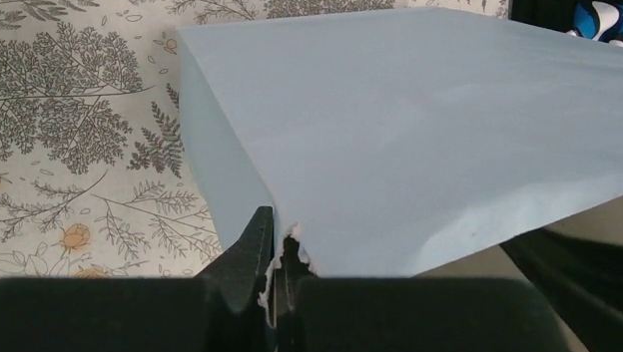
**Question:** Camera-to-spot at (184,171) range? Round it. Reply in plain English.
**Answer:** Roughly 0.33 m from the viewpoint.

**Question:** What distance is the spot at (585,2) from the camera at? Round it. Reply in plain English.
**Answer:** Depth: 0.40 m.

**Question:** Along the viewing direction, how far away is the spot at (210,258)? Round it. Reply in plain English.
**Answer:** 0.35 m, roughly.

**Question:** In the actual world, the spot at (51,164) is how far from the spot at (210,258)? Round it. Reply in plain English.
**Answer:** Looks like 0.14 m.

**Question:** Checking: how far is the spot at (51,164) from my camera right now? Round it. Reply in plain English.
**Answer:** Approximately 0.30 m.

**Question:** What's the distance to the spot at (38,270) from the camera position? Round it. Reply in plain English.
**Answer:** I'd say 0.30 m.

